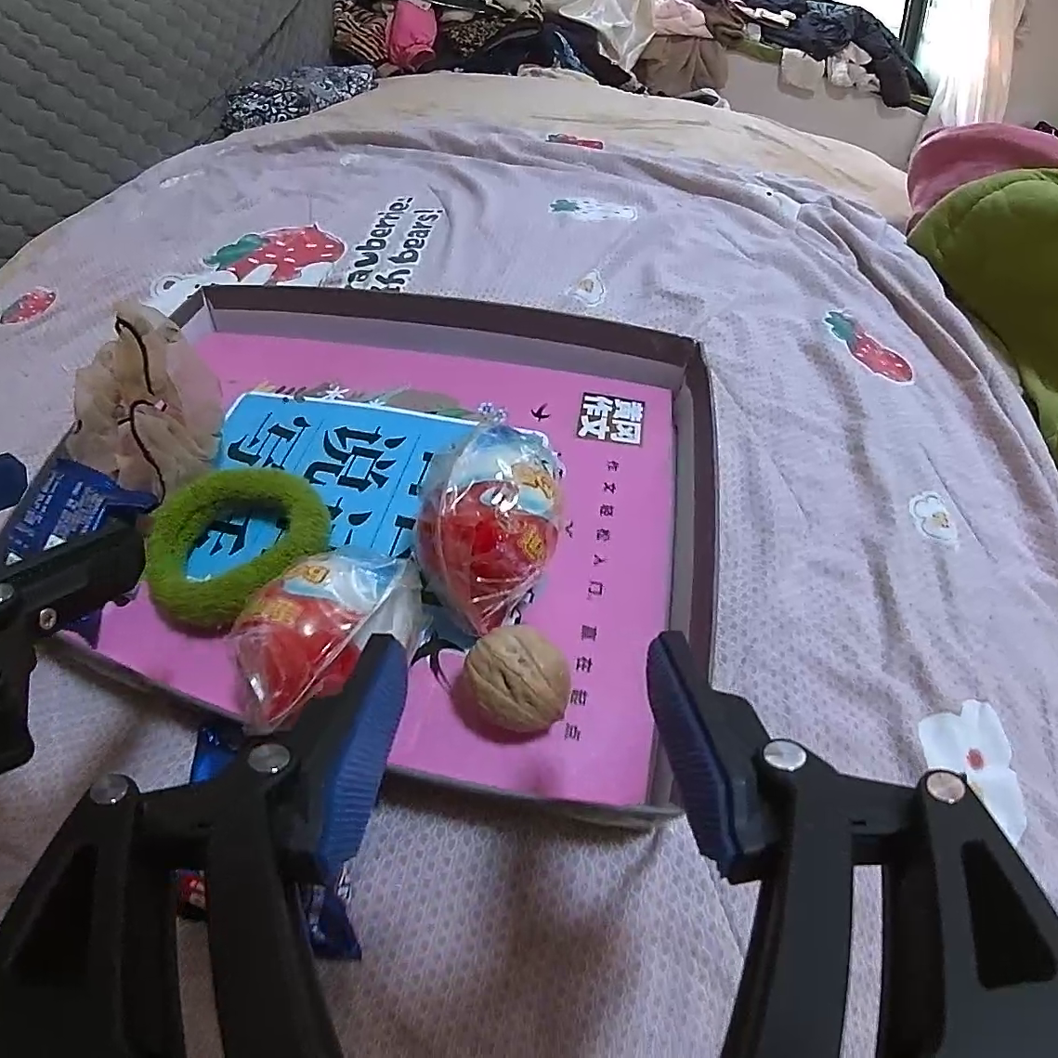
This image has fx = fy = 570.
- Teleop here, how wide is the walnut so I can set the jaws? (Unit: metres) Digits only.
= 0.031
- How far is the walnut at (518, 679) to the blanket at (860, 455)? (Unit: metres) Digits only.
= 0.226
